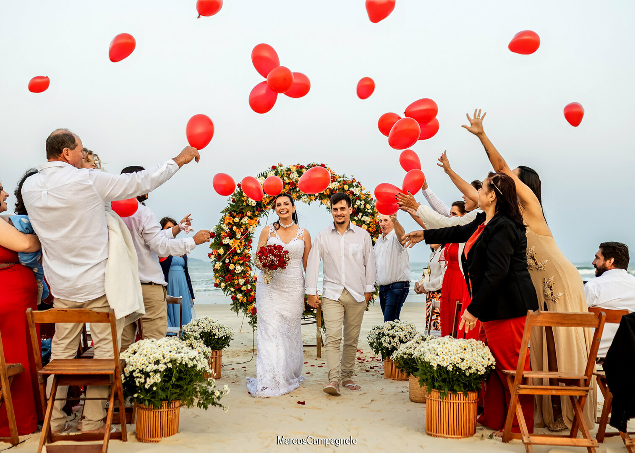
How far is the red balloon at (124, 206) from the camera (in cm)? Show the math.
Edges: (111, 208), (138, 204)
True size ≈ 27.2 cm
Size in pixels = √((138 − 111)² + (208 − 204)²) = 27 px
Focal length ≈ 470 px
Depth = focal length × true size / size in pixels = 470 × 27.2 / 27 = 473.5 cm
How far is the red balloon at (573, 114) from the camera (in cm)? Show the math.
Edges: (573, 102), (573, 126)
True size ≈ 33.0 cm
Size in pixels = 126 − 102 = 24 px
Depth = focal length × true size / size in pixels = 470 × 33.0 / 24 = 646.2 cm
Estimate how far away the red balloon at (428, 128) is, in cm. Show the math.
Edges: (435, 117), (419, 139)
True size ≈ 38.7 cm
Size in pixels = √((435 − 419)² + (139 − 117)²) = 27 px
Depth = focal length × true size / size in pixels = 470 × 38.7 / 27 = 673.7 cm
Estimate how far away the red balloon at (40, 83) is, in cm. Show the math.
Edges: (28, 84), (49, 84)
True size ≈ 28.2 cm
Size in pixels = 49 − 28 = 21 px
Depth = focal length × true size / size in pixels = 470 × 28.2 / 21 = 631.1 cm
